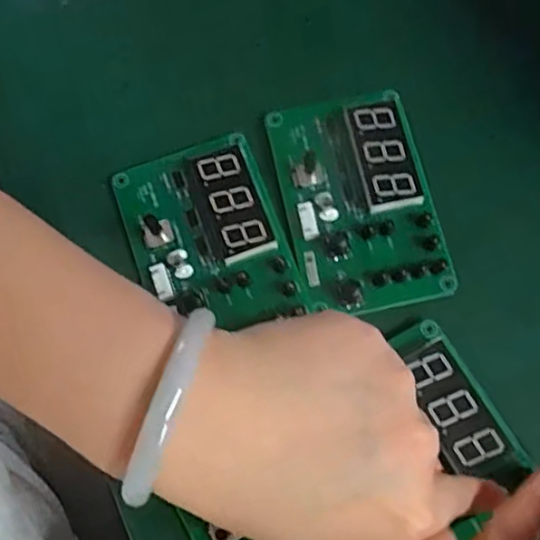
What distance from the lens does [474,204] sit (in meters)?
0.453

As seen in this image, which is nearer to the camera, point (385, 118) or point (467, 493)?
point (467, 493)

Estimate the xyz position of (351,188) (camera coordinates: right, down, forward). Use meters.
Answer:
(0.044, -0.043, 0.322)

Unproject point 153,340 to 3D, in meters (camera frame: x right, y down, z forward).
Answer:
(-0.037, 0.022, 0.190)

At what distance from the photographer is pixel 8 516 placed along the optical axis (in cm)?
31.3

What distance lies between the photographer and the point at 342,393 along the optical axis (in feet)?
0.647

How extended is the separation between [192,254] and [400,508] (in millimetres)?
166

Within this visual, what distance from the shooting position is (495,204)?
0.447 meters

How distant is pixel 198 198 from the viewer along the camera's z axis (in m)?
0.316

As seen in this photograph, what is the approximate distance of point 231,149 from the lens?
31.8cm

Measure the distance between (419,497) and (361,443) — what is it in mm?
28

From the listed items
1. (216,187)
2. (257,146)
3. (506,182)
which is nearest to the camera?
(216,187)

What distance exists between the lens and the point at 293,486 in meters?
0.190

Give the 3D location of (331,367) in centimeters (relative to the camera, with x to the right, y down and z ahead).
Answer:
(2.0, 3.2, 20.0)

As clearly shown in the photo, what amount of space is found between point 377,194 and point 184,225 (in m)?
0.101

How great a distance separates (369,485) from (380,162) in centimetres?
18.1

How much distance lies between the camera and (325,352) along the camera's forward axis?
0.203 m

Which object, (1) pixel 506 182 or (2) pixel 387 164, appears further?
(1) pixel 506 182

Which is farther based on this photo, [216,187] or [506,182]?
[506,182]

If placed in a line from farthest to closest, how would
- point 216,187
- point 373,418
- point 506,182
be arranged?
1. point 506,182
2. point 216,187
3. point 373,418

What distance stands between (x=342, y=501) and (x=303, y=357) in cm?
4.7

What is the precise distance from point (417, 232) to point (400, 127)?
59 millimetres

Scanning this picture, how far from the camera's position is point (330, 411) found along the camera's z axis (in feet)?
0.637
